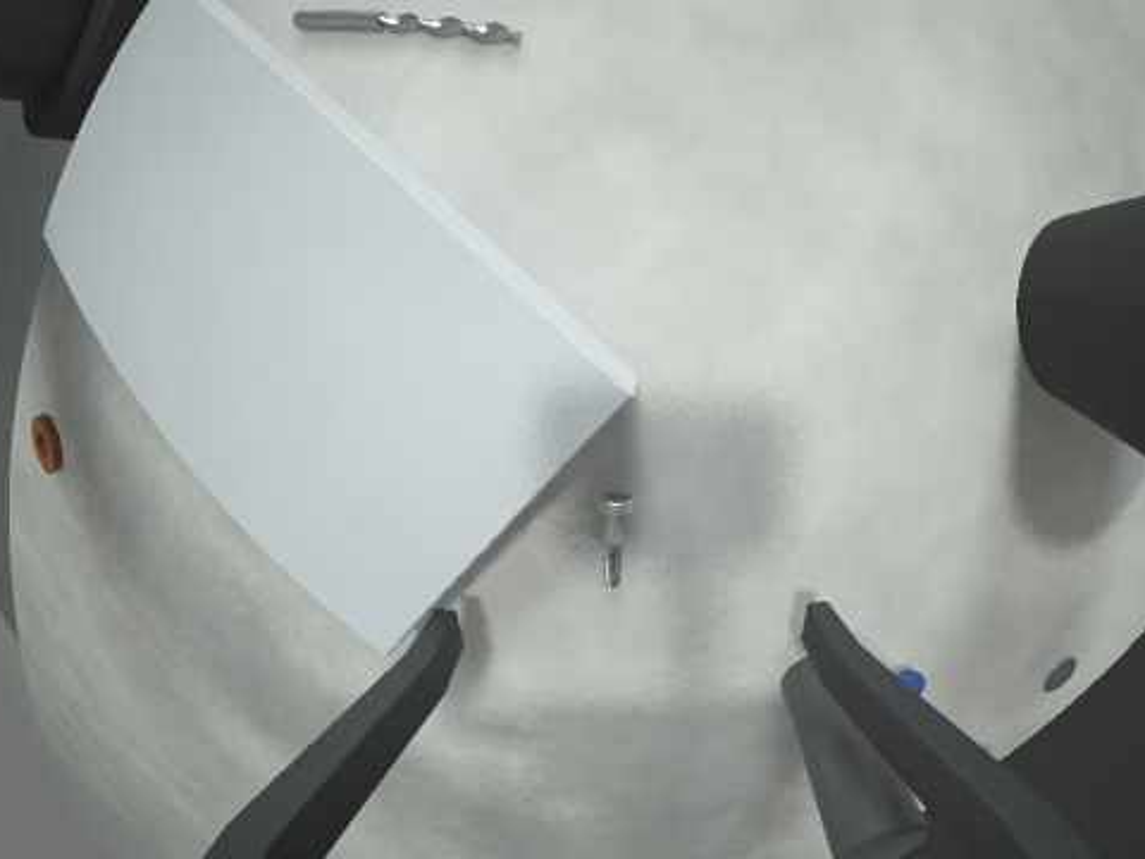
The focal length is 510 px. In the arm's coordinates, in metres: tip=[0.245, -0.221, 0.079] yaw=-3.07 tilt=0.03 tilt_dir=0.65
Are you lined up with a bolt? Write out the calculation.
Bolt: at (616, 511)
Where the gripper would land: (632, 595)
Error right in the picture: about -0.004 m
Error up in the picture: about 0.034 m
Picture right, in the arm's axes = (cos(yaw), sin(yaw)) = (cos(-3.07), sin(-3.07)) = (-0.997, -0.072)
Picture up, in the arm's axes = (-sin(yaw), cos(yaw)) = (0.072, -0.997)
Move = error right * picture right + error up * picture up = -0.004 * (-0.997, -0.072) + 0.034 * (0.072, -0.997) = (0.006, -0.034) m
New position = tip + move = (0.245, -0.221) + (0.006, -0.034) = (0.251, -0.255) m
Distance to move = sqrt(0.006^2 + (-0.034)^2) = 0.035 m
Lined up (within 0.02 m)? 0.035 >= 0.02, so no
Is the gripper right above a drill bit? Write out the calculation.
Drill bit: at (401, 22)
Where the gripper would land: (632, 595)
Error right in the picture: about -0.063 m
Error up in the picture: about 0.171 m
Picture right, in the arm's axes = (cos(yaw), sin(yaw)) = (cos(-3.07), sin(-3.07)) = (-0.997, -0.072)
Picture up, in the arm's axes = (-sin(yaw), cos(yaw)) = (0.072, -0.997)
Move = error right * picture right + error up * picture up = -0.063 * (-0.997, -0.072) + 0.171 * (0.072, -0.997) = (0.075, -0.166) m
New position = tip + move = (0.245, -0.221) + (0.075, -0.166) = (0.320, -0.387) m
Distance to move = sqrt(0.075^2 + (-0.166)^2) = 0.182 m
Lined up (within 0.02 m)? 0.182 >= 0.02, so no
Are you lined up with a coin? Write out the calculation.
Coin: at (1060, 674)
Where the gripper would land: (632, 595)
Error right in the picture: about 0.207 m
Error up in the picture: about -0.073 m
Picture right, in the arm's axes = (cos(yaw), sin(yaw)) = (cos(-3.07), sin(-3.07)) = (-0.997, -0.072)
Picture up, in the arm's axes = (-sin(yaw), cos(yaw)) = (0.072, -0.997)
Move = error right * picture right + error up * picture up = 0.207 * (-0.997, -0.072) + (-0.073) * (0.072, -0.997) = (-0.212, 0.058) m
New position = tip + move = (0.245, -0.221) + (-0.212, 0.058) = (0.033, -0.163) m
Distance to move = sqrt((-0.212)^2 + 0.058^2) = 0.220 m
Lined up (within 0.02 m)? 0.220 >= 0.02, so no
